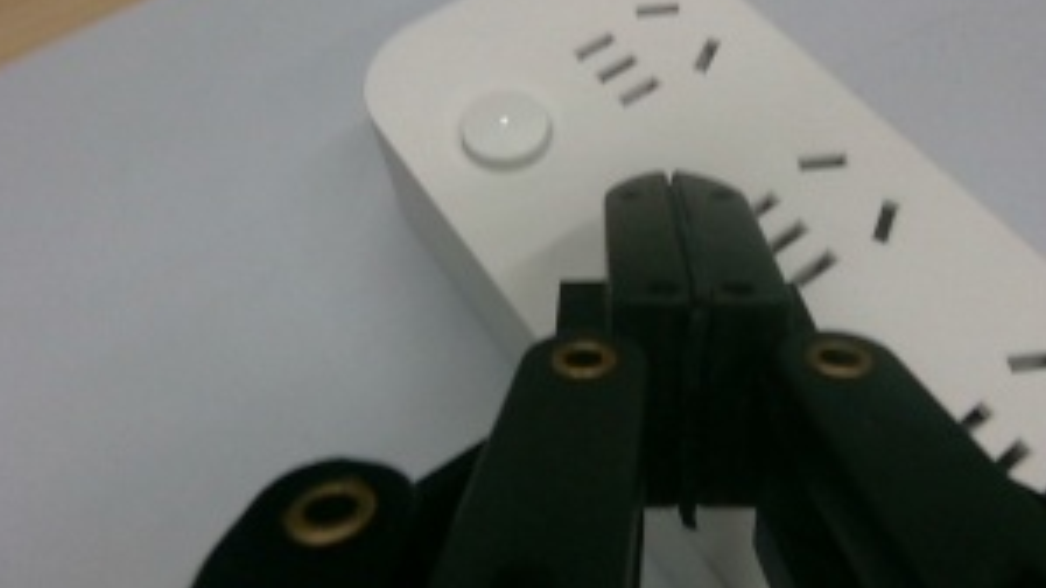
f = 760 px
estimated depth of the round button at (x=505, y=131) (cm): 12
